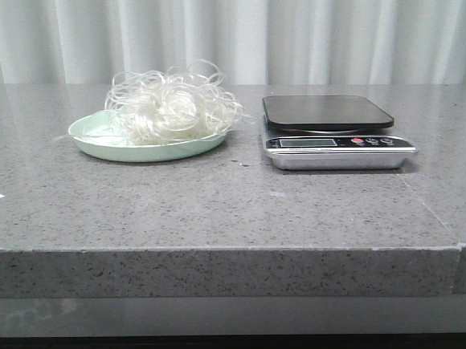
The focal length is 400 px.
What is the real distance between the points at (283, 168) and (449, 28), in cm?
65.0
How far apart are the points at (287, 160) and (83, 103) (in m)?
0.666
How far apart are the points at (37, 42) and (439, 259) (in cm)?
92.2
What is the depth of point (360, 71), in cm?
89.3
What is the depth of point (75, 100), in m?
0.862
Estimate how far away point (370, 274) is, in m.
0.266
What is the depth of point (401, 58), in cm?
90.0
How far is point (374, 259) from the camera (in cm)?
26.1
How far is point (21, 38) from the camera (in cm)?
83.3
